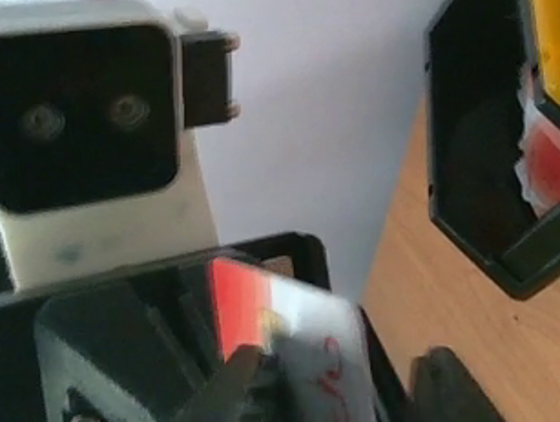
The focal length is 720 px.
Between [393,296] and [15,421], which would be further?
[393,296]

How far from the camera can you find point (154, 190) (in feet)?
0.58

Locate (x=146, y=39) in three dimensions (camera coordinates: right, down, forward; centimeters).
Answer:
(-2.9, -3.8, 15.8)

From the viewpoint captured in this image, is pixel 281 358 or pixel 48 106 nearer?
pixel 281 358

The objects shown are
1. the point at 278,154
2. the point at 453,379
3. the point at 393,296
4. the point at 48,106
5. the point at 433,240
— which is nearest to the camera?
the point at 453,379

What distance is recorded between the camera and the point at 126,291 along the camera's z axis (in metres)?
0.16

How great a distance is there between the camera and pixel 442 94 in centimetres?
42.8

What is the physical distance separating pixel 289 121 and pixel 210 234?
1.750 ft

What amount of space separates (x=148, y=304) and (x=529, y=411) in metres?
0.31

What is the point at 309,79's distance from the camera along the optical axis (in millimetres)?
710

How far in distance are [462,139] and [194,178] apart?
10.49 inches

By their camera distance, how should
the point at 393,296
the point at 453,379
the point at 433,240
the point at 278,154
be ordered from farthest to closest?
1. the point at 278,154
2. the point at 393,296
3. the point at 433,240
4. the point at 453,379

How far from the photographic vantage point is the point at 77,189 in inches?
6.65

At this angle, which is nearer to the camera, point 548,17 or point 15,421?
point 15,421

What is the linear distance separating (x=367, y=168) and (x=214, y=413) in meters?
0.68

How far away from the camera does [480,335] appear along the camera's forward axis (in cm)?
47.8

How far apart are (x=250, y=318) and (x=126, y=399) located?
0.121 ft

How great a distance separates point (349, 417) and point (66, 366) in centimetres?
8.3

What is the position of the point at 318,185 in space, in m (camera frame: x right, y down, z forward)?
(0.041, -0.027, 0.747)

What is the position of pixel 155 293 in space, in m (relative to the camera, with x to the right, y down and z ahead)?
(-0.027, 0.018, 0.165)

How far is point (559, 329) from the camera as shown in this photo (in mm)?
389

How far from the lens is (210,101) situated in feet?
0.58

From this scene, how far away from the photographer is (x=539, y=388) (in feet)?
1.31
